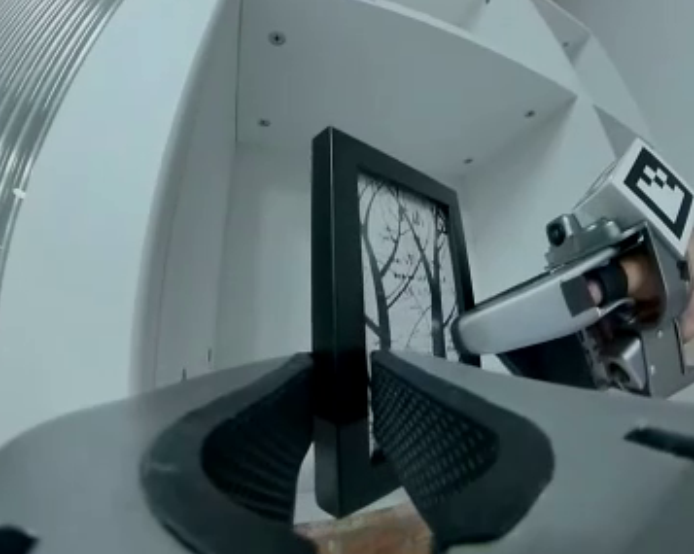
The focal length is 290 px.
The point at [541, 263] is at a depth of 14 inches.
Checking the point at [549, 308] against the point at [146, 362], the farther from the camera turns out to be the point at [549, 308].
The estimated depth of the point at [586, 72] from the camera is 18 inches.
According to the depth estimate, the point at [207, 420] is 3 inches from the camera.
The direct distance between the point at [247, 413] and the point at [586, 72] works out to 32 inches.
